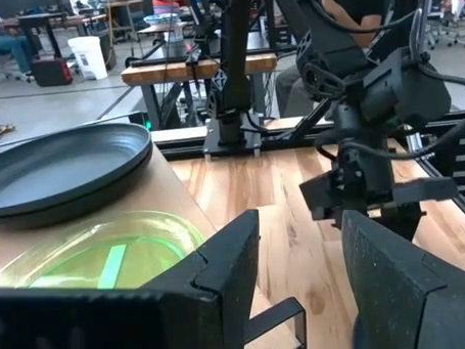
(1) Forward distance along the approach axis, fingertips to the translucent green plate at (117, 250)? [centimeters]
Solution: 14.8 cm
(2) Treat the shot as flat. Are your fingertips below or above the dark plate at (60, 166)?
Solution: below
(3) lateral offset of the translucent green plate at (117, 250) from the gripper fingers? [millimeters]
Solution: left: 149 mm
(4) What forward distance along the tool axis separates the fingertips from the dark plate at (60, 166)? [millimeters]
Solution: 268 mm
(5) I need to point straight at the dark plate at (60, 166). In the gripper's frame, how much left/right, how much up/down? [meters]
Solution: left: 0.265 m, then down: 0.075 m
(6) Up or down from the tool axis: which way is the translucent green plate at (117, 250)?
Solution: down
